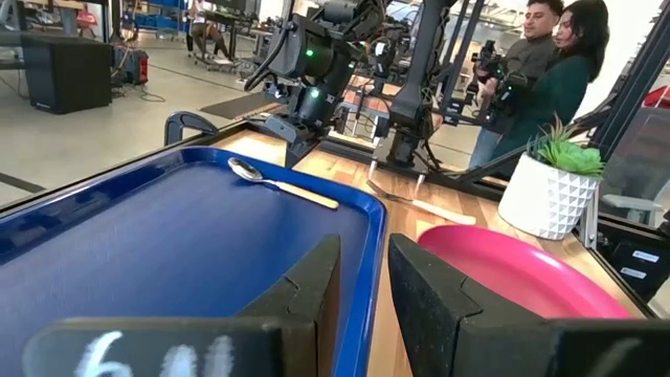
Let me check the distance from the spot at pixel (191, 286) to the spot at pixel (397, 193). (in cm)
42 cm

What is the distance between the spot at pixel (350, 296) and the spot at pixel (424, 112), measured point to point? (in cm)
46 cm

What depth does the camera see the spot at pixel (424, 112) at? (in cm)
69 cm

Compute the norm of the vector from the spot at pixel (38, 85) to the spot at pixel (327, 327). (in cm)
353 cm

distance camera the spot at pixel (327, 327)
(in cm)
7 cm

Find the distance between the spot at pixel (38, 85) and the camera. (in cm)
260 cm

